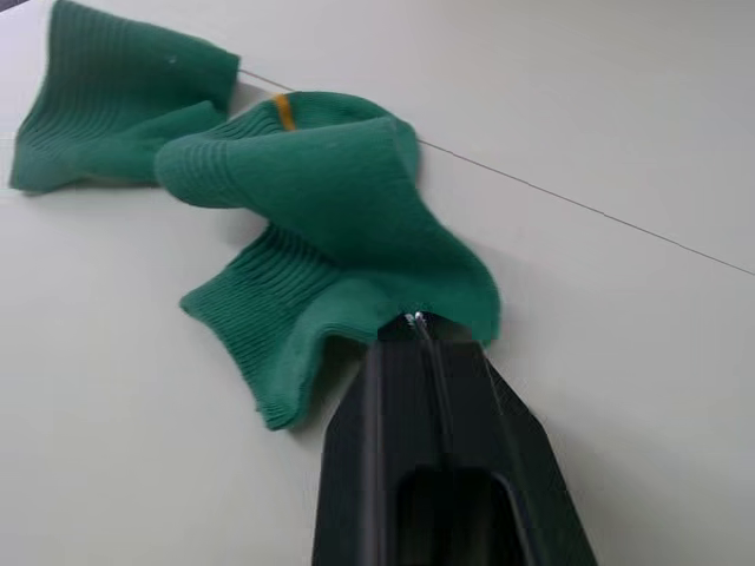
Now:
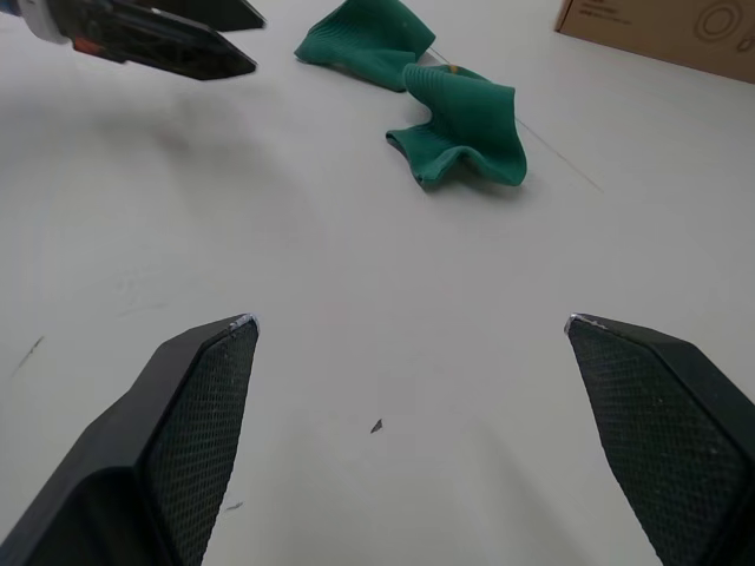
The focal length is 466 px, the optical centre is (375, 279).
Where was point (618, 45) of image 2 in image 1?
out of view
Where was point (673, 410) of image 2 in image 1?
on the gripper
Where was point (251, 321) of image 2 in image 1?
on the gripper
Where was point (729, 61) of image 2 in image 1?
out of view
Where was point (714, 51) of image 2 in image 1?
out of view
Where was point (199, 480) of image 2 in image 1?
on the gripper
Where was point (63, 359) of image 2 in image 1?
out of view
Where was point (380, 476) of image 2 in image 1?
out of view
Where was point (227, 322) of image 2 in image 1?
on the gripper
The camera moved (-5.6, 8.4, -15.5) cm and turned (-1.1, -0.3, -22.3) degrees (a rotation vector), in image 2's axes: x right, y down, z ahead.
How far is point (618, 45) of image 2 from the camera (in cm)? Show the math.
Match in image 1: out of view, so can't triangulate
Depth by eye ≈ 52.4 cm
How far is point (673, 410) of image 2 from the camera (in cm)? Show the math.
Match in image 1: it moves with the camera, so can't triangulate
Depth by eye ≈ 6.9 cm
